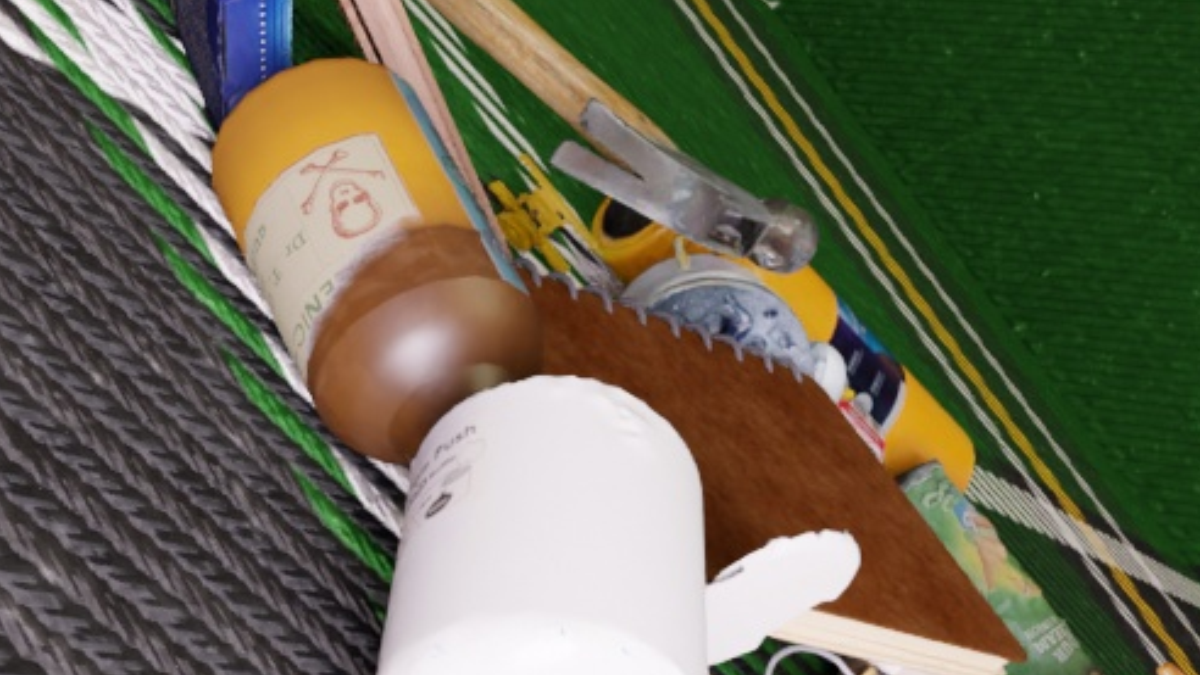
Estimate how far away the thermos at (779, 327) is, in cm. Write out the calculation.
Edge pixels: (594, 214), (977, 461)
True size across the view ≈ 22.2 cm
Size in pixels = √((977 − 594)² + (461 − 214)²) = 456 px
Focal length ≈ 2240 px
Depth = focal length × true size ÷ size in pixels = 2240 × 22.2 ÷ 456 = 109.1 cm
